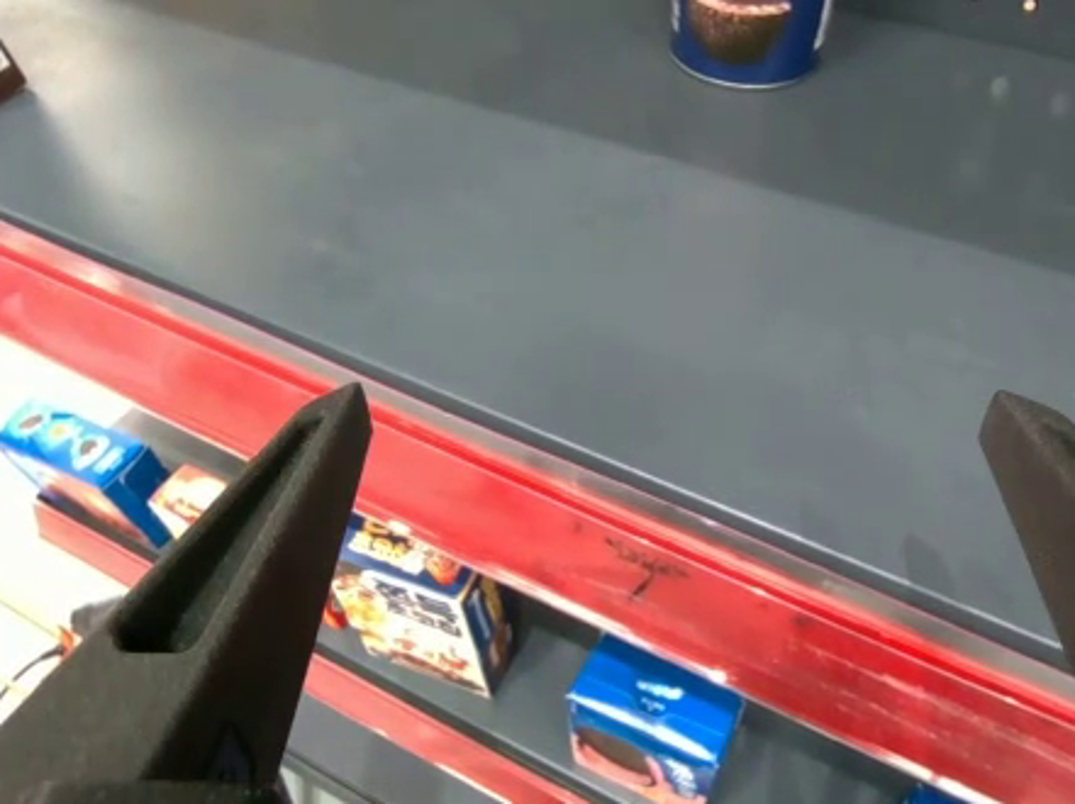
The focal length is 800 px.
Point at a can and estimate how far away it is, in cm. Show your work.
Position in the image: (744, 40)
Edge pixels: (671, 43), (820, 43)
Apparent span = 820 - 671 = 149 px
Physical span: about 6.6 cm
Distance from the camera = focal length * physical span / apparent span = 800 * 6.6 / 149 = 35.4 cm
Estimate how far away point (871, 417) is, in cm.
25.0
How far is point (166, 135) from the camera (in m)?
0.320
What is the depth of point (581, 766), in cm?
50.2
